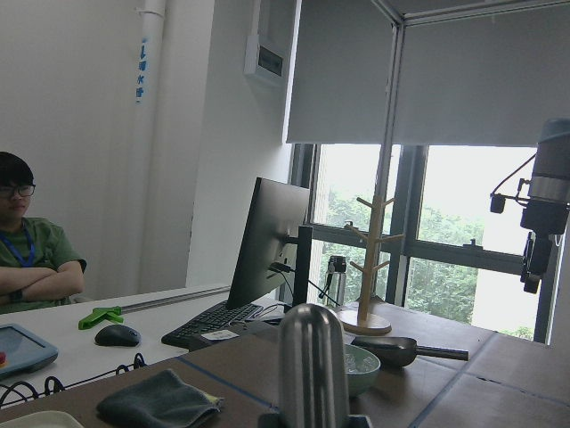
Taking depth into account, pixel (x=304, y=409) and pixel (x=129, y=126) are 2814 mm apart.
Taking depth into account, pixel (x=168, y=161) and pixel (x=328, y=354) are 2591 mm apart.
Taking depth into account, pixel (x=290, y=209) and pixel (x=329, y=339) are 1087 mm apart.
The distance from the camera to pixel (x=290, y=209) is 1230 mm.
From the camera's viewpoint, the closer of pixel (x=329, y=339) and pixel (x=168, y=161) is pixel (x=329, y=339).
